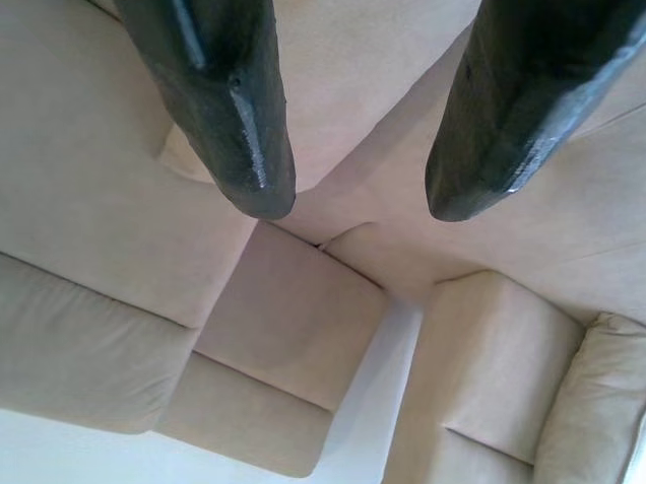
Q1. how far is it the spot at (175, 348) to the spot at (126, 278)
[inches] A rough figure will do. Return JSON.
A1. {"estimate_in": 6}

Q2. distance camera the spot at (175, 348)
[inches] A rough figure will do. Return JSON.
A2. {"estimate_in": 27}

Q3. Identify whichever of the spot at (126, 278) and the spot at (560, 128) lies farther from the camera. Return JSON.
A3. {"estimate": "spot at (126, 278)"}

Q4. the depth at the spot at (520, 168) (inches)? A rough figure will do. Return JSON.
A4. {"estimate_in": 3}

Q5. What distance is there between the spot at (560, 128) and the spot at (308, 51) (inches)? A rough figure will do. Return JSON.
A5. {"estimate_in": 16}

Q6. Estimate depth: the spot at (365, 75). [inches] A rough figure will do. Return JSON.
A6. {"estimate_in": 18}

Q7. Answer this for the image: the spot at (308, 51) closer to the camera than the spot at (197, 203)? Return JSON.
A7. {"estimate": true}

